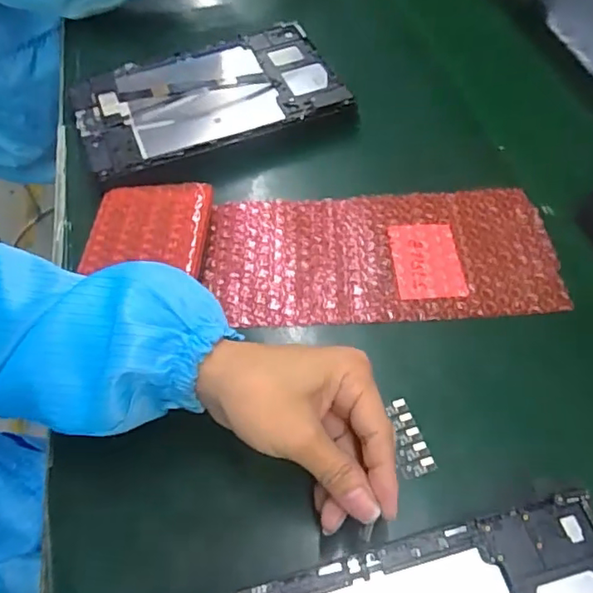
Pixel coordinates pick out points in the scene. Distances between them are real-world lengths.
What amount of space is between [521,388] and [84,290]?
290 mm

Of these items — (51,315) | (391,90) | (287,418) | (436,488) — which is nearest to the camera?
(287,418)

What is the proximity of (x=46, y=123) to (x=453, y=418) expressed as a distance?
751mm

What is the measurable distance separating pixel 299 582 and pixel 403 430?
0.366ft

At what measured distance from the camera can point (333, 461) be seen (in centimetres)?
27.3

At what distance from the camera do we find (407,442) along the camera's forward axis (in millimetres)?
344

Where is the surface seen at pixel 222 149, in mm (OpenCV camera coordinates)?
(-64, -126, 479)

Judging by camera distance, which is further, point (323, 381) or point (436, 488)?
point (436, 488)

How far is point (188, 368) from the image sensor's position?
0.281m

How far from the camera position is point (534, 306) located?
1.287ft

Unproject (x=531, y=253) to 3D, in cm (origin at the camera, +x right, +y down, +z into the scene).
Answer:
(17.6, -3.2, 41.8)

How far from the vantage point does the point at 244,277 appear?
1.371 ft

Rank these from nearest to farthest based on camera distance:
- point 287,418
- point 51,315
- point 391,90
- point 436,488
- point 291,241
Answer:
point 287,418 → point 51,315 → point 436,488 → point 291,241 → point 391,90

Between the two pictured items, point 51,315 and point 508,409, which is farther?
point 508,409

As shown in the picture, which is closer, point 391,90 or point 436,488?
point 436,488

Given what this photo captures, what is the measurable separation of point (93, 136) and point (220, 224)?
0.142m

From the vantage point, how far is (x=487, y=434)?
0.385m

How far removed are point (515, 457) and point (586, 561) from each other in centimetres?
10.4

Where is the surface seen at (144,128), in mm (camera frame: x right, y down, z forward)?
(-137, -151, 502)

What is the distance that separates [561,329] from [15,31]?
2.605ft

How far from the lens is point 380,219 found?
1.452 ft

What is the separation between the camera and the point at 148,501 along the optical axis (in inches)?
12.80

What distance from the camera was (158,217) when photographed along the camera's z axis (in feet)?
1.414
